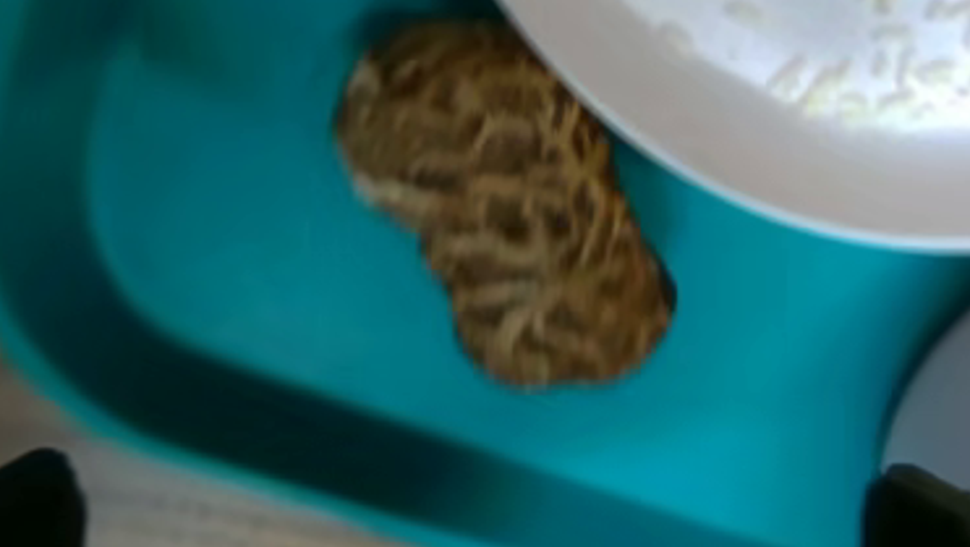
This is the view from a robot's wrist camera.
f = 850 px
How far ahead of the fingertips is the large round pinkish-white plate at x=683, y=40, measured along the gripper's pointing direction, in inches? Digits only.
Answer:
2.4
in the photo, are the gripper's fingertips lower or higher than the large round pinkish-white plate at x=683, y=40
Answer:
lower
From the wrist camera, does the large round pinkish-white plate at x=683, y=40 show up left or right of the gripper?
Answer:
right
